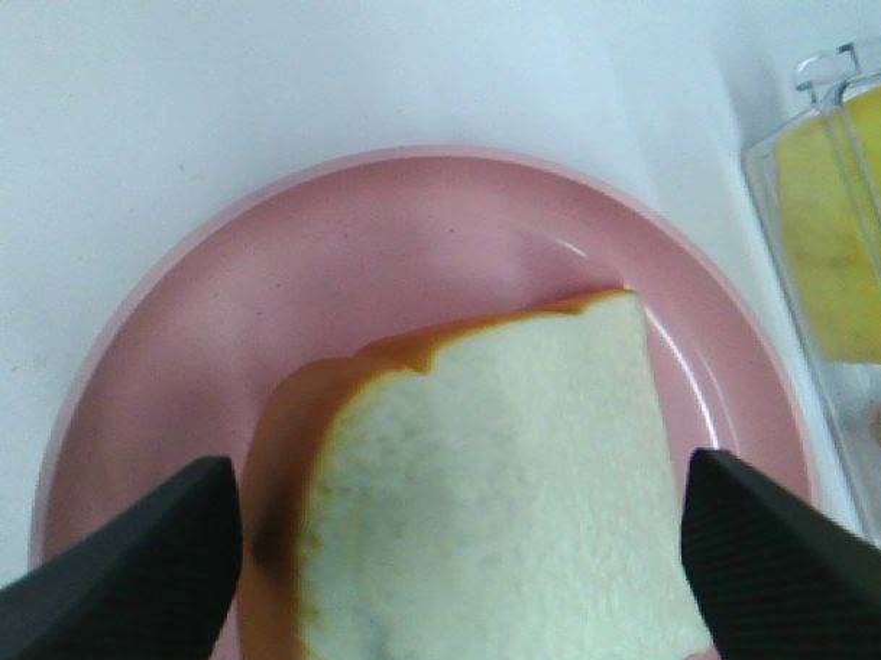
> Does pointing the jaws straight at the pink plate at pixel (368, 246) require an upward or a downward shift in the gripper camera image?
up
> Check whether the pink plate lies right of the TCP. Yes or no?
no
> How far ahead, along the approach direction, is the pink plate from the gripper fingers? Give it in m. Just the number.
0.102
